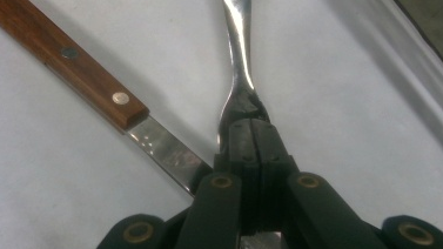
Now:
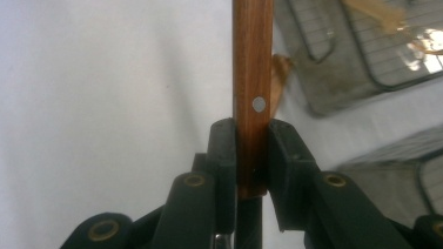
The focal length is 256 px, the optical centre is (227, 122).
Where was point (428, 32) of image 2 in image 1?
out of view
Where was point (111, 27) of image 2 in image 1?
out of view
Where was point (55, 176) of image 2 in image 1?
out of view
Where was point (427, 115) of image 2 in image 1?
out of view
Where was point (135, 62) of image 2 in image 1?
out of view
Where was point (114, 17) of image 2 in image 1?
out of view
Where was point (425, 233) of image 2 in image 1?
on the gripper
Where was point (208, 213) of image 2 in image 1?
on the gripper
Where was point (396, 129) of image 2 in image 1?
out of view
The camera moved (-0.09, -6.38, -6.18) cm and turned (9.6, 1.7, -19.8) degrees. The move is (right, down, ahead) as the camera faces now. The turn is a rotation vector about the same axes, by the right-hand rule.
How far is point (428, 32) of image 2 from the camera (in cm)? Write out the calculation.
In image 1: out of view, so can't triangulate
Depth ≈ 22.5 cm
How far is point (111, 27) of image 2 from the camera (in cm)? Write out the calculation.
In image 1: out of view, so can't triangulate
Depth ≈ 19.6 cm
